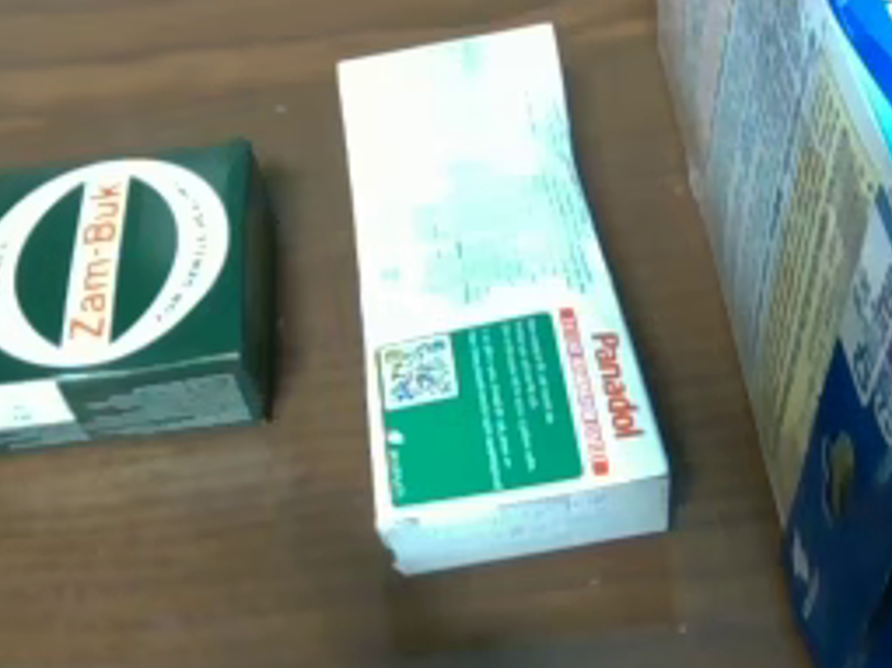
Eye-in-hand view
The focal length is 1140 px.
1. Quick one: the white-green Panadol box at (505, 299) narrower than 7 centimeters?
Yes.
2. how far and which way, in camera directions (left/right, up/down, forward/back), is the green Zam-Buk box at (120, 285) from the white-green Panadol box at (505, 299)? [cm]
Left: 7.7 centimeters, up: 0.4 centimeters, forward: 1.8 centimeters.
